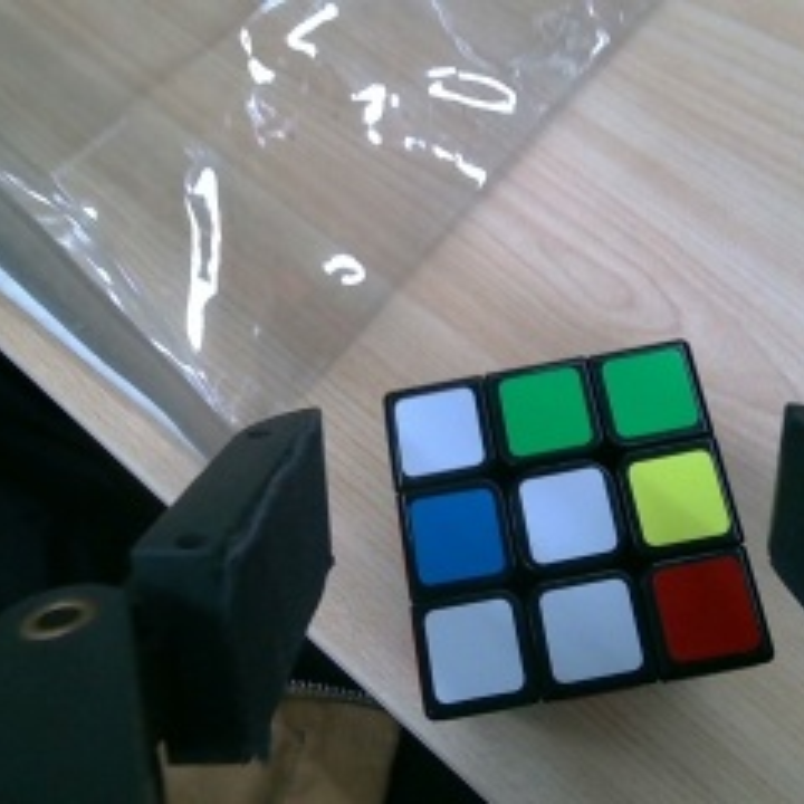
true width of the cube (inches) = 2.4
